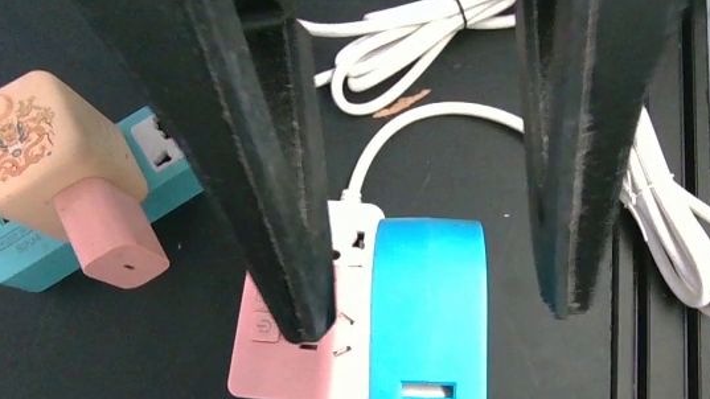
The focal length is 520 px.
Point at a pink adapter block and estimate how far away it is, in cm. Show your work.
Position in the image: (114, 242)
Endpoints: (82, 179), (135, 286)
Span in pixels = sqrt((135 - 82)^2 + (286 - 179)^2) = 119 px
Actual span ≈ 5.7 cm
Distance from the camera = focal length * actual span / span in pixels = 520 * 5.7 / 119 = 24.9 cm
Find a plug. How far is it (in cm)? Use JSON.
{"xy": [73, 185], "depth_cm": 24.6}
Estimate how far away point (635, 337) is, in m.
0.304
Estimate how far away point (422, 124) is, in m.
0.331
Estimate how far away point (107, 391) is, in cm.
30.5
